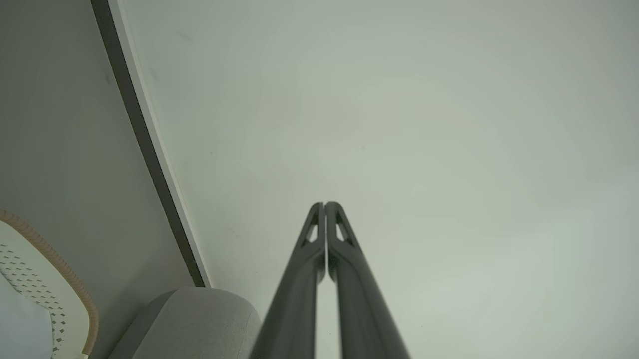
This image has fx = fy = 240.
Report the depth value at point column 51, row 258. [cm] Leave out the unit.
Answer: 31.8
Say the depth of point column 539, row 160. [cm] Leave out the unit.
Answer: 64.1
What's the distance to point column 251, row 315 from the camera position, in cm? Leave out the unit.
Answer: 66.0
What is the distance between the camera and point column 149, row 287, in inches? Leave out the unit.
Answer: 28.1
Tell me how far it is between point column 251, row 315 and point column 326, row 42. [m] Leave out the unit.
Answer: 0.715
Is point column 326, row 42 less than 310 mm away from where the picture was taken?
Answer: No.
